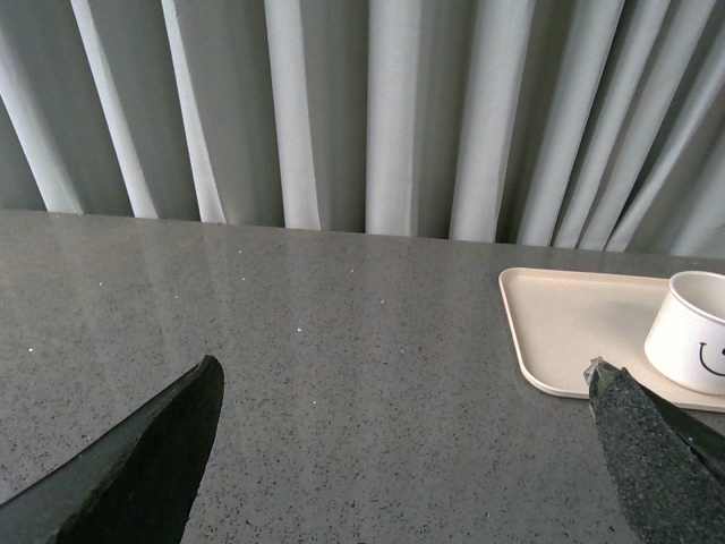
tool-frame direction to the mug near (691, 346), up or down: down
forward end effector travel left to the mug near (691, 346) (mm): 247
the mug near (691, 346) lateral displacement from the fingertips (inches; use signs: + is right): +11.6
